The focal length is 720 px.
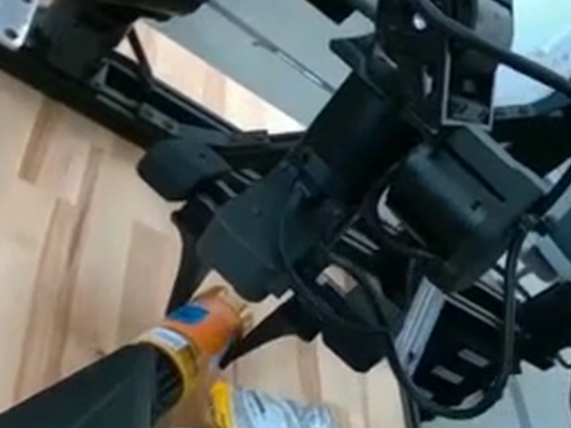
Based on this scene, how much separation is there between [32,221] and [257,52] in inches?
98.68

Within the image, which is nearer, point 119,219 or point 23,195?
point 23,195

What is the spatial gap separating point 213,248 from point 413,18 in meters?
0.162

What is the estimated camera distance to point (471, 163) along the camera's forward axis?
38.4 cm

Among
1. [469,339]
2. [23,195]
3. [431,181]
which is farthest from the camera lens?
[469,339]

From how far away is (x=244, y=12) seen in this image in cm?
301.6

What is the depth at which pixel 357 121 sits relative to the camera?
41.0 cm

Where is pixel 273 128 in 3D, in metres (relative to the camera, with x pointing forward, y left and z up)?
(0.759, 0.012, 0.088)

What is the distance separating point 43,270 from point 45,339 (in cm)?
5.0

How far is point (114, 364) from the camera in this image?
0.096 meters

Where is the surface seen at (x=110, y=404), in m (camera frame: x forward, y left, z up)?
(0.086, 0.021, -0.023)

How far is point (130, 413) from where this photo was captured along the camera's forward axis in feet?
0.305

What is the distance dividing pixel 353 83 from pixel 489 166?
9.1cm

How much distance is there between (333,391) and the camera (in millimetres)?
568

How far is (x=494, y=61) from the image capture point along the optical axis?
0.381 meters

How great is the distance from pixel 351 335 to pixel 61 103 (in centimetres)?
29.5

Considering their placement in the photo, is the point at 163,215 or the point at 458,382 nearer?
the point at 163,215

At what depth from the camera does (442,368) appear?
2.677ft

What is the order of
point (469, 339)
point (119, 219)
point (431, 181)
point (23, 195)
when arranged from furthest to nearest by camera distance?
point (469, 339)
point (119, 219)
point (23, 195)
point (431, 181)

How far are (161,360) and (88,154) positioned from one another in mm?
201

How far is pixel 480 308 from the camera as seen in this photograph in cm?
79.4

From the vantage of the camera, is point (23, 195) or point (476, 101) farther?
point (23, 195)

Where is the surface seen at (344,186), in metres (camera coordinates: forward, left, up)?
(0.417, -0.034, 0.016)
